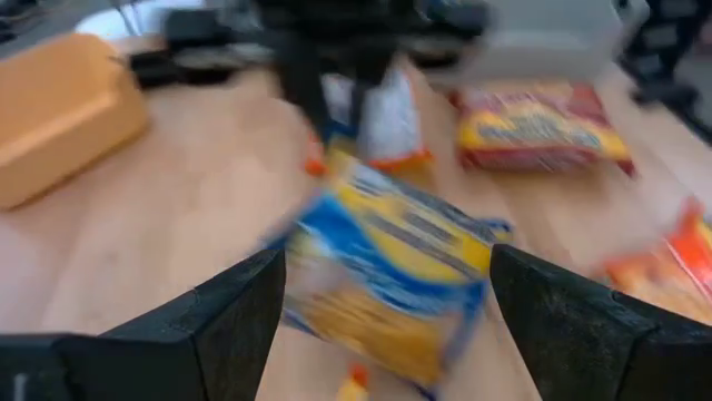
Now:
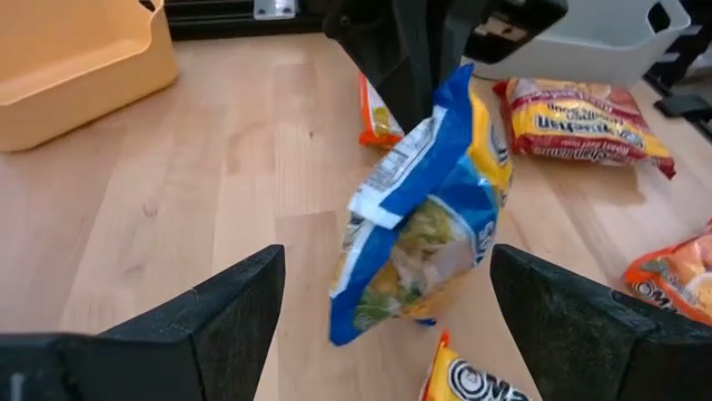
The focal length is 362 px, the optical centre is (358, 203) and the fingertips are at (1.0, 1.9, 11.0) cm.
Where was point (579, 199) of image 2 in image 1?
[536, 208]
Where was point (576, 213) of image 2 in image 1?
[534, 223]
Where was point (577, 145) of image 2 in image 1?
[526, 154]
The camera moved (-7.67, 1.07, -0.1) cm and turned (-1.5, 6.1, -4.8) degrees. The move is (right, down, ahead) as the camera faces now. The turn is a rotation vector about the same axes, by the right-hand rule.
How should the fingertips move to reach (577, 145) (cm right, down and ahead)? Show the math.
Match in image 1: (526, 154)
Lens distortion: small
With the camera's turn undone = (526, 154) rotated by (1.5, -6.1, 4.8) degrees = (485, 159)
Shift in x = 485 - 577 = -92 px
Pixels from centre = 485 - 358 = 127 px
Depth = (focal length × move right - pixels from centre × move ahead) / shift = (362 × (-7.67) - 127 × (-0.1)) / (-92) = (-2776.54 - (-12.7)) / (-92) = -2763.84 / (-92) = 30.0 cm
Right of the camera ≈ 18.3 cm
Down from the camera ≈ -4.9 cm
Offset = (right, down, depth) - fingertips = (18.3, -4.9, 30.0) - (1.0, 1.9, 11.0) = (17.3, -6.8, 19.0) cm
Between the fingers? no
